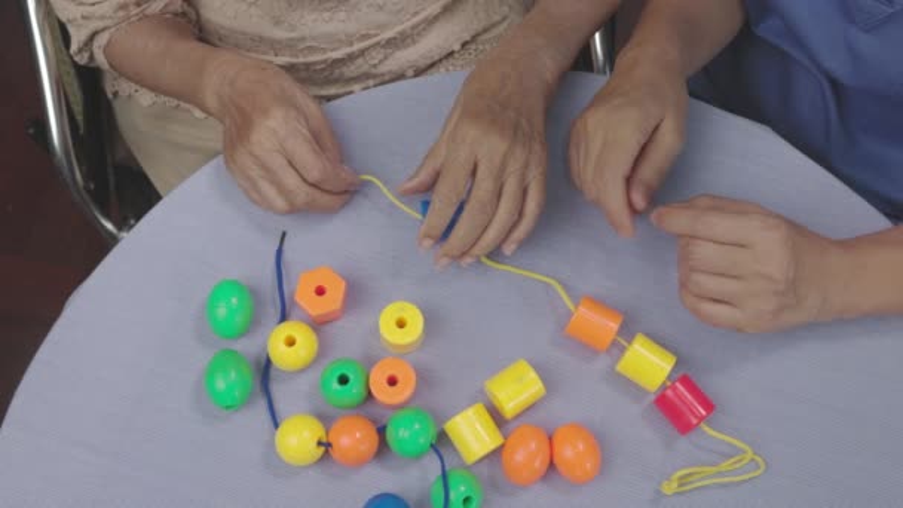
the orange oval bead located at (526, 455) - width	3cm
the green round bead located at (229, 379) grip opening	3cm
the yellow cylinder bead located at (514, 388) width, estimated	3cm
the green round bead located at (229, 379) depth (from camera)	72cm
